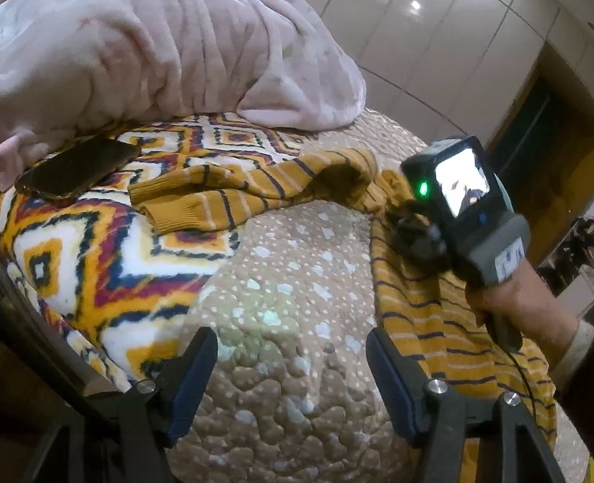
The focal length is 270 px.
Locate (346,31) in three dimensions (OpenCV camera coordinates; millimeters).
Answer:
(383, -1602, 1575)

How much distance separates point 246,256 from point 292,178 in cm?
10.9

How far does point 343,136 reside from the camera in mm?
627

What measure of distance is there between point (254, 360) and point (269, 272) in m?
0.072

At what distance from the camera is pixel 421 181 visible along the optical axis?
210 mm

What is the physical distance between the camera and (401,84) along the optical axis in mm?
1708

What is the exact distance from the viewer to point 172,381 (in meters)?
0.071

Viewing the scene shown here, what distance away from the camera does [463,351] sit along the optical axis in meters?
0.217

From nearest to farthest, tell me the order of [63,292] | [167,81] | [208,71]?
[63,292]
[167,81]
[208,71]

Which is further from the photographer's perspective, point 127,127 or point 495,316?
point 127,127

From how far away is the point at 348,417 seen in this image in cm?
14.0

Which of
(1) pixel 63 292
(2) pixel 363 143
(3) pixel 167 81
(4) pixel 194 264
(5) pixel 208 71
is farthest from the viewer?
(2) pixel 363 143

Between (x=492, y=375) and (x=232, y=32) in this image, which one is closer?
(x=492, y=375)

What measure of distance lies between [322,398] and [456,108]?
2268 millimetres

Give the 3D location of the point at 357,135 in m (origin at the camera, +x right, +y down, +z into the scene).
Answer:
(0.174, -0.305, 0.727)

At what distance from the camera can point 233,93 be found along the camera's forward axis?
16.84 inches

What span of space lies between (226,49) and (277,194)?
0.871ft

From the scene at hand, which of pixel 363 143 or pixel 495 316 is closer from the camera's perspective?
pixel 495 316

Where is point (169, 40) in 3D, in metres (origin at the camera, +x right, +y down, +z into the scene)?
(-0.149, -0.245, 0.231)

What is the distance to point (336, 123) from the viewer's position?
62.5 centimetres

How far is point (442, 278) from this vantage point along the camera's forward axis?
0.312 m

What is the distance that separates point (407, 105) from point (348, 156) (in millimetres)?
1962

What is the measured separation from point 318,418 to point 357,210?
266 mm
